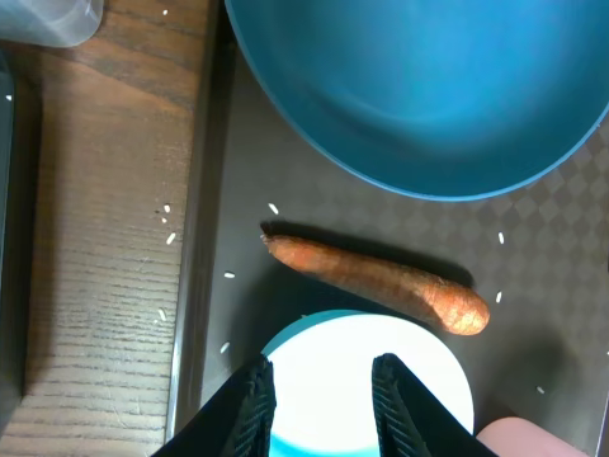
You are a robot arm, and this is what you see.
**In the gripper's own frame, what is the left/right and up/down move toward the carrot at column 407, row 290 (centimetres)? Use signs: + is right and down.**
(4.8, 5.3)

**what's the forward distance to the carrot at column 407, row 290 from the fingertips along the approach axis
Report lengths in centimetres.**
11.1

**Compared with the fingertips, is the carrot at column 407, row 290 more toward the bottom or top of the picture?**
top

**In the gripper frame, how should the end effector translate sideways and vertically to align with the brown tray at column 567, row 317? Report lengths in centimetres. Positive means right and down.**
(16.1, 9.6)

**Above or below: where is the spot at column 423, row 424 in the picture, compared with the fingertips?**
below

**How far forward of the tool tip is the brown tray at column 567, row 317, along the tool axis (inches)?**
5.6

